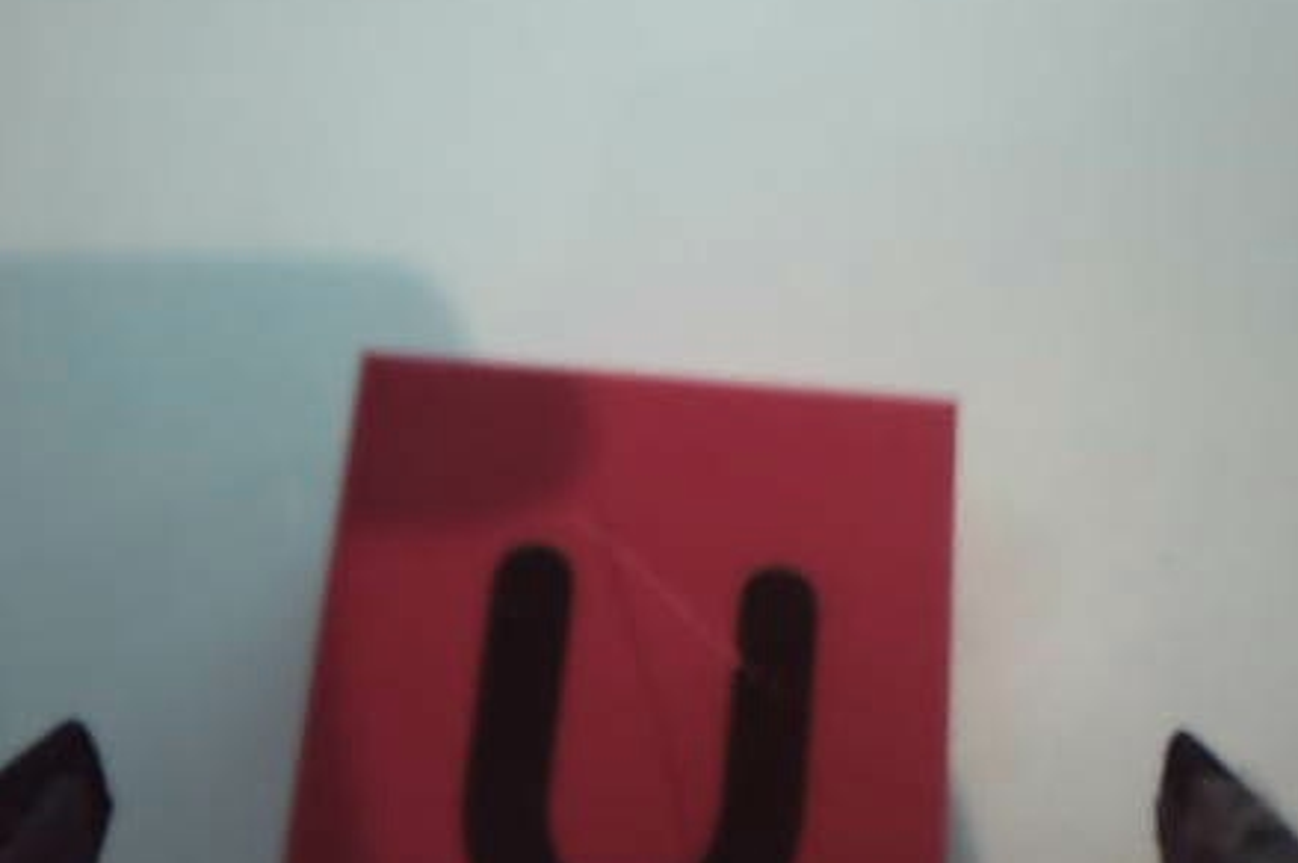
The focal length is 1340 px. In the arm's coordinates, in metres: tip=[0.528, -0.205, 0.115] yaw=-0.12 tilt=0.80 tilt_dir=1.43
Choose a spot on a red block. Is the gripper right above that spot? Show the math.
Red block: at (628, 666)
Spot straight below the gripper: (631, 769)
Gap right in the image ≈ -0.001 m
Gap up in the image ≈ 0.008 m
Image right, in the arm's axes = (cos(yaw), sin(yaw)) = (cos(-0.12), sin(-0.12)) = (0.993, -0.120)
Image up, in the arm's axes = (-sin(yaw), cos(yaw)) = (0.120, 0.993)
Move = gap right × image right + gap up × image up = -0.001 × (0.993, -0.120) + 0.008 × (0.120, 0.993) = (0.000, 0.008) m
Target = tip + move = (0.528, -0.205) + (0.000, 0.008) = (0.528, -0.197) m
Distance to move = √(0.000² + 0.008²) = 0.008 m
Lined up (within 0.02 m)? 0.008 < 0.02, so yes
